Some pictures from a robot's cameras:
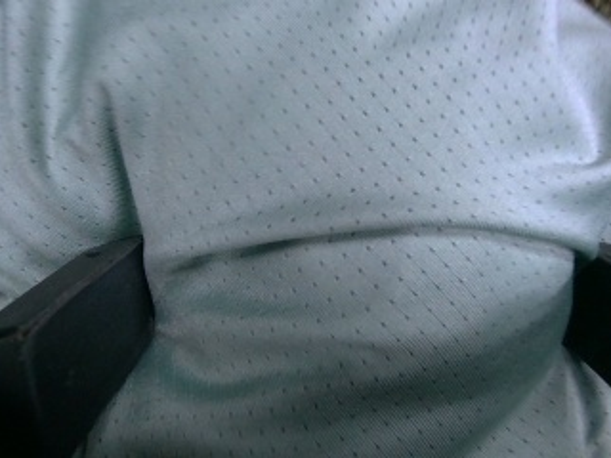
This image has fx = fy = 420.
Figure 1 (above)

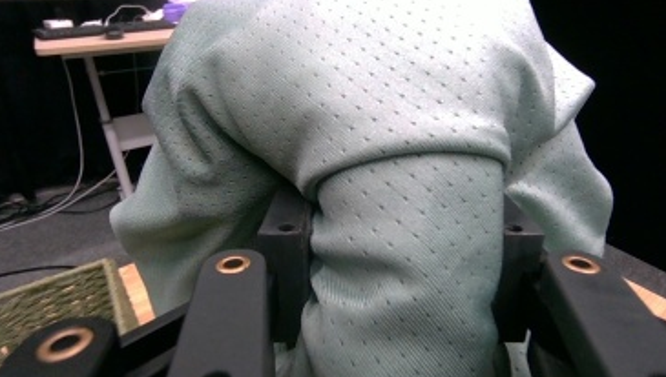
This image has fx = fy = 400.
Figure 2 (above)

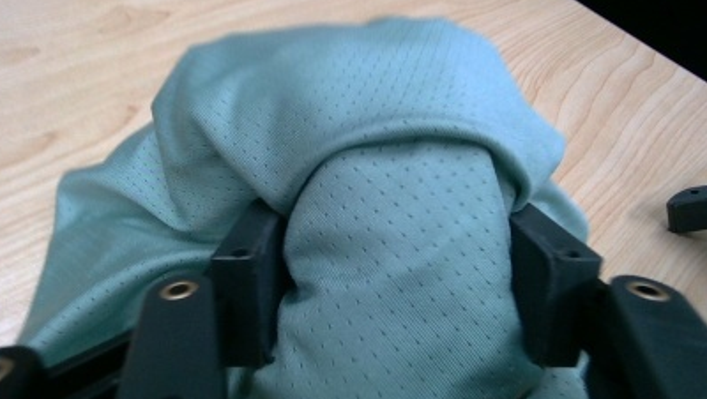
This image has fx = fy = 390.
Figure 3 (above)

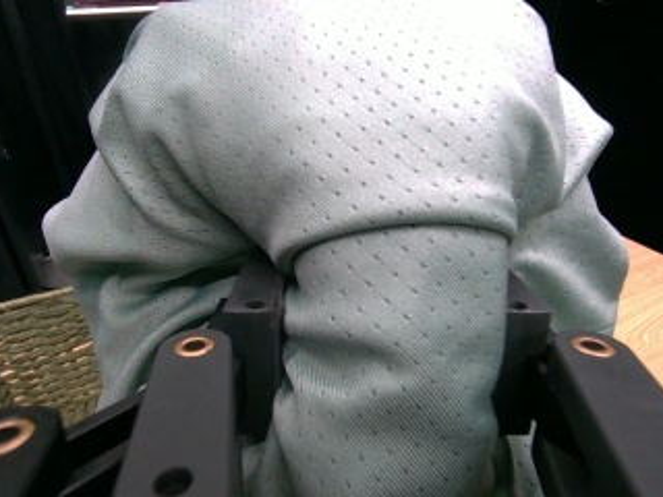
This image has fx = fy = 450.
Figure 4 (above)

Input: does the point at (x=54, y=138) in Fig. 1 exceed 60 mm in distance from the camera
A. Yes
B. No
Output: A
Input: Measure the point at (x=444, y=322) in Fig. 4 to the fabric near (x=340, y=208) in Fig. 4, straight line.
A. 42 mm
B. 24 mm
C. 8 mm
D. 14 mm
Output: B
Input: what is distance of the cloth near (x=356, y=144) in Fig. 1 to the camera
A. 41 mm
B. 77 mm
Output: B
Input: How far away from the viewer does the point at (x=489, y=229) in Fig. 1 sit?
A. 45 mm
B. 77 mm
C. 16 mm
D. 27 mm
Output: B
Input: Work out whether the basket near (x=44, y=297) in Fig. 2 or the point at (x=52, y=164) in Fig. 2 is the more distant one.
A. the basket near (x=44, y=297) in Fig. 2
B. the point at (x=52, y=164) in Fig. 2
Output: B
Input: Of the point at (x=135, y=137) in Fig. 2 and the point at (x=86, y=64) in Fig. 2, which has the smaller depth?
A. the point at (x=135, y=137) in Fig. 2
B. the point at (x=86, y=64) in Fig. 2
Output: B
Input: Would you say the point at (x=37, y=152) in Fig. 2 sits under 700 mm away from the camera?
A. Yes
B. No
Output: B
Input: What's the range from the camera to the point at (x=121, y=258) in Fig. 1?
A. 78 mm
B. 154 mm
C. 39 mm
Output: A
